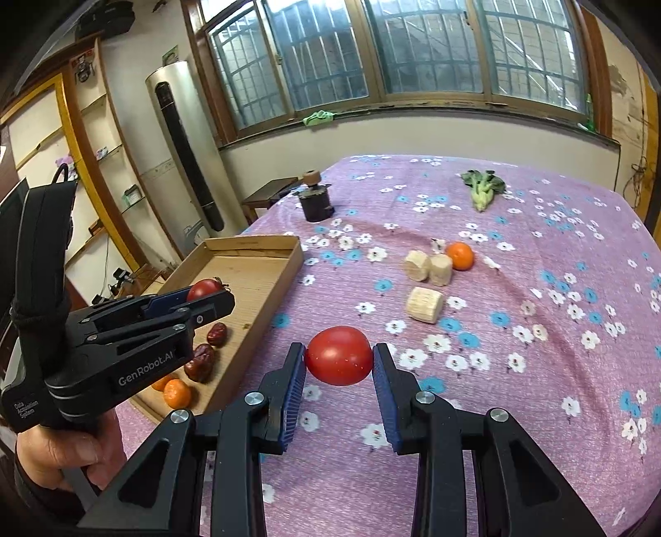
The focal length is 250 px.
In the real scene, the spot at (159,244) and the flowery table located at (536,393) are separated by 2.34 m, point to point.
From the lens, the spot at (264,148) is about 1.62 m away.
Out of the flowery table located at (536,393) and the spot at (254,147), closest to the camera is the flowery table located at (536,393).
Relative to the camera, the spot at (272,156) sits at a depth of 1.64 m.
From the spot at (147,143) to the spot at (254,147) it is 0.92 m.
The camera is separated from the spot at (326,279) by 0.34 m.
